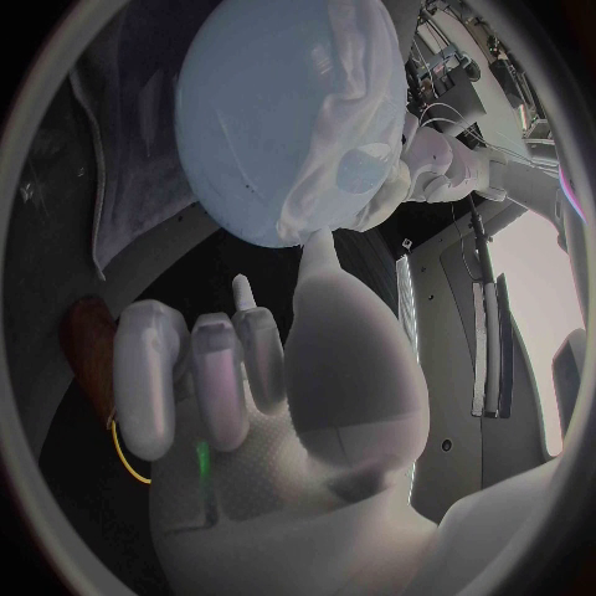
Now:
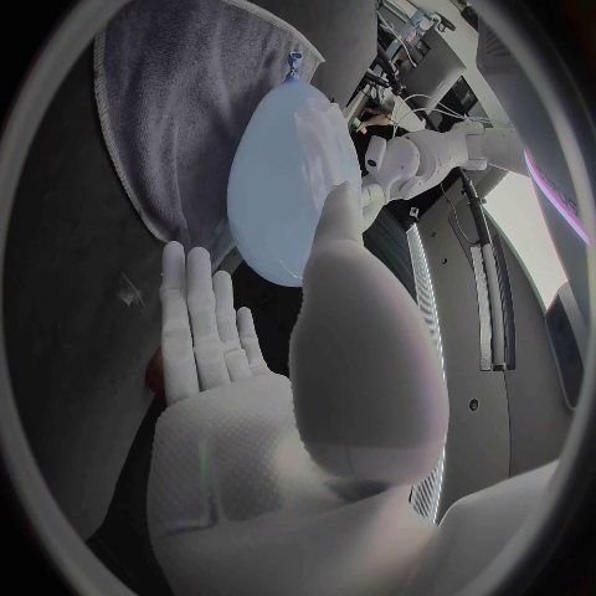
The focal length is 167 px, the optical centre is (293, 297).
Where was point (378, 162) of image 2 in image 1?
[408, 139]
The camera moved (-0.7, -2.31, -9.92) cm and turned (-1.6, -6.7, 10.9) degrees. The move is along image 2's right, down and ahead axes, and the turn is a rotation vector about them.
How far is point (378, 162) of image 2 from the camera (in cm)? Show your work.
Match in image 1: (408, 139)
Lens distortion: too large to triangulate
Depth by eye ≈ 23.9 cm
